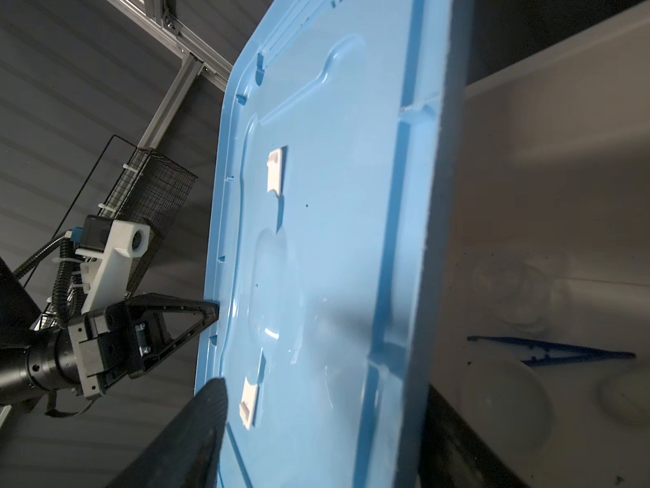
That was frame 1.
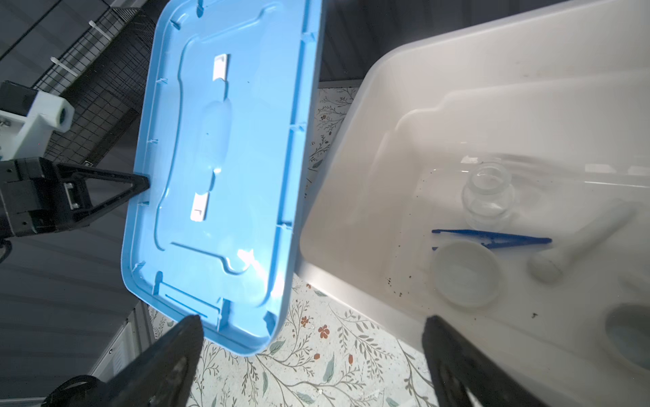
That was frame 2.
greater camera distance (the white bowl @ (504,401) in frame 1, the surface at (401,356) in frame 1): The white bowl @ (504,401) in frame 1
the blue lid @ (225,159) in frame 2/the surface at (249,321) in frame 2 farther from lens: The blue lid @ (225,159) in frame 2
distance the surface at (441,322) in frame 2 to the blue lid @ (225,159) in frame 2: 19.6 cm
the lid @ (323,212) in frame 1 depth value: 12.2 cm
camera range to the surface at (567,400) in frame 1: 20.4 cm
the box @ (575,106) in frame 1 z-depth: 12.9 cm
